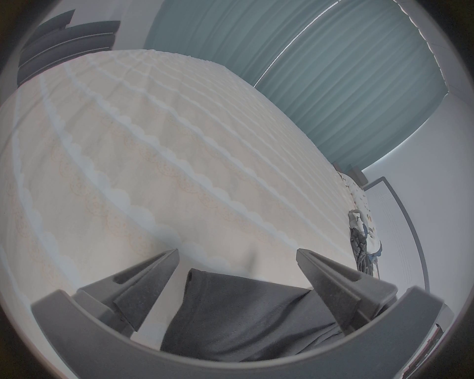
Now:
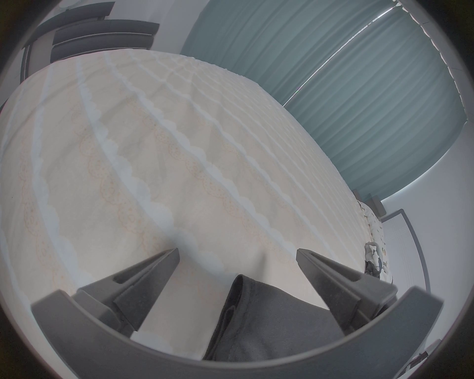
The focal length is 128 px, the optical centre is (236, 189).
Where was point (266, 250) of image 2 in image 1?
[226, 221]
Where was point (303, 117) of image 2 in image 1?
[275, 95]
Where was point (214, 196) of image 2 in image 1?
[168, 176]
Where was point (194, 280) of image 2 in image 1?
[153, 252]
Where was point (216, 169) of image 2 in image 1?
[170, 152]
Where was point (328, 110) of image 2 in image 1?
[300, 86]
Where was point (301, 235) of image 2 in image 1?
[268, 205]
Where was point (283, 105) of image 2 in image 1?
[254, 85]
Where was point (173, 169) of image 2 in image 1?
[129, 158]
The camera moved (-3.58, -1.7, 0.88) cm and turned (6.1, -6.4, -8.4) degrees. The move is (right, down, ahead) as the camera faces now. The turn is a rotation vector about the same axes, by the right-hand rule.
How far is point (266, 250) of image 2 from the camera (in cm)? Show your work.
In image 1: (226, 221)
Lens distortion: small
With the camera's turn undone = (226, 221) rotated by (-6.1, 6.4, 8.4) degrees = (234, 235)
Shift in x = 234 - 266 = -32 px
Pixels from centre = 234 - 236 = -2 px
Depth = (focal length * move right - pixels from centre * move ahead) / shift = (128 * (-3.58) - (-2) * 0.88) / (-32) = (-458.24 - (-1.76)) / (-32) = -456.48 / (-32) = 14.3 cm
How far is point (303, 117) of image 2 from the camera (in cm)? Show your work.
In image 1: (275, 95)
Lens distortion: too large to triangulate
Depth ≈ 116.3 cm
